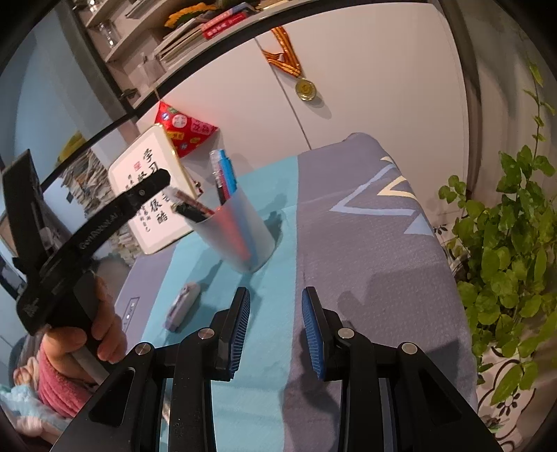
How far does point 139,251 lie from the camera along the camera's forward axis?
129.3 centimetres

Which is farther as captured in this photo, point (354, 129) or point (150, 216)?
point (354, 129)

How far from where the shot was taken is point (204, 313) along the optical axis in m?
0.249

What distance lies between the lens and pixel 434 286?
0.148m

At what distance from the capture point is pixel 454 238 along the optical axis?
0.368 meters

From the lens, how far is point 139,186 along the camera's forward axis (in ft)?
0.485

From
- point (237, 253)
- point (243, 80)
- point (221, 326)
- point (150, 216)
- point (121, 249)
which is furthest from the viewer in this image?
point (121, 249)

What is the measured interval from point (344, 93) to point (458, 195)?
0.387m

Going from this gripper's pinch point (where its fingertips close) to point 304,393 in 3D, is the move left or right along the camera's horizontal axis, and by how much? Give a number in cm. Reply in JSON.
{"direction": "right", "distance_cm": 2.2}

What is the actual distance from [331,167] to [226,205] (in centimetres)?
22.0

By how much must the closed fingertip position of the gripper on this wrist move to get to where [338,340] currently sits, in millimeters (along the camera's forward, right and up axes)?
(-55, 23, -4)

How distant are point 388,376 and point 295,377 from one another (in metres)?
0.114

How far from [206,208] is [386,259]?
0.187m

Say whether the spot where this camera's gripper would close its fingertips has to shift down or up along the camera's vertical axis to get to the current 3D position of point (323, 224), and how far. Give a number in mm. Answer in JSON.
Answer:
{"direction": "up", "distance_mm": 52}

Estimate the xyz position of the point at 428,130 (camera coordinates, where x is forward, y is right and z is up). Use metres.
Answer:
(0.455, 0.448, 0.316)

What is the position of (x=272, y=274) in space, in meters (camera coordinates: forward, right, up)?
(0.247, -0.005, -0.043)

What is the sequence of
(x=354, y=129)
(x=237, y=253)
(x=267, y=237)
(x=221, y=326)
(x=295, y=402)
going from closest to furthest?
(x=221, y=326), (x=295, y=402), (x=237, y=253), (x=267, y=237), (x=354, y=129)

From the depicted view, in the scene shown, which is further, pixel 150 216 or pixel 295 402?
pixel 150 216

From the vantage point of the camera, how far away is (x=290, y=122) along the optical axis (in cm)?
54.7

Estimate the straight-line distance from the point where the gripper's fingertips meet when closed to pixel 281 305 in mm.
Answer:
90

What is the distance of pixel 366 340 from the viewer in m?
0.071

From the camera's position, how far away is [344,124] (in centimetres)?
52.0

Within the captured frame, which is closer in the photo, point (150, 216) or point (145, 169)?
point (145, 169)

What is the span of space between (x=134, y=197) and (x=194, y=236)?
260 mm

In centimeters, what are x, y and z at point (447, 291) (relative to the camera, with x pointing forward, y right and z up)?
(13.8, 14.9, -4.7)

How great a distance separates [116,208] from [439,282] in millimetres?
256

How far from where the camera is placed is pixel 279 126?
22.08 inches
